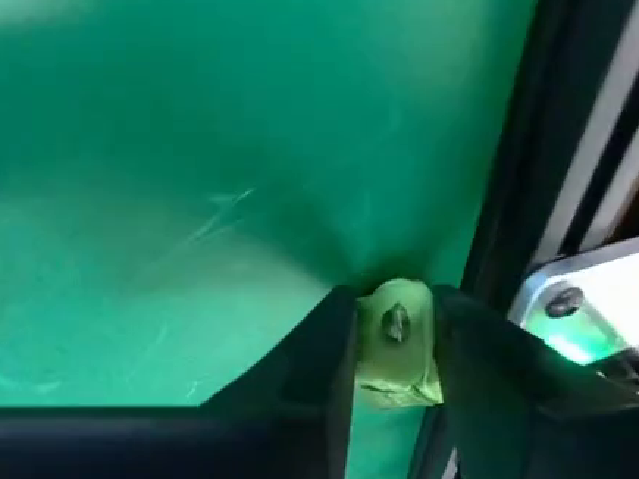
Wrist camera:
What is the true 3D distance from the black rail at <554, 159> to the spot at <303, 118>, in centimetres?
5 cm

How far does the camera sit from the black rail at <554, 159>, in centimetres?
9 cm

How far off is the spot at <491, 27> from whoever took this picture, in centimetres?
8 cm

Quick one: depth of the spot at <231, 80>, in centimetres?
8 cm

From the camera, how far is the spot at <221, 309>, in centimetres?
11 cm

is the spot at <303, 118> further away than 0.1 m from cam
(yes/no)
no

